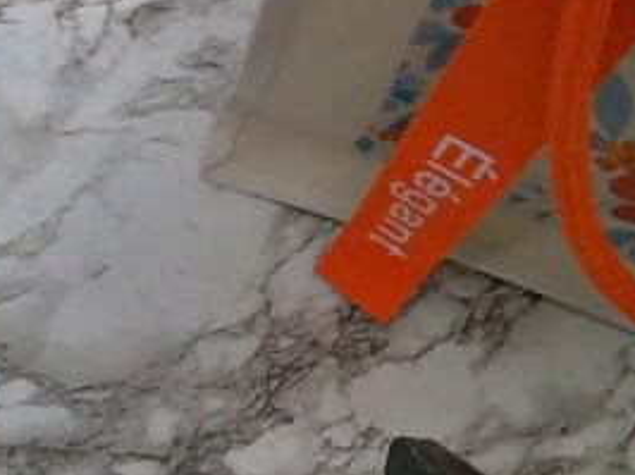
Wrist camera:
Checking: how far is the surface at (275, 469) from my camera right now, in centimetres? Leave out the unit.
37.6
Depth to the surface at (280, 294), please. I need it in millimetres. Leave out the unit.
409
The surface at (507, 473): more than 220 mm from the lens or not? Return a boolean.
True
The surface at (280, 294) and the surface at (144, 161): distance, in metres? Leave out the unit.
0.087
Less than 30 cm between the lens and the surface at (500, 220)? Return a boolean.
False
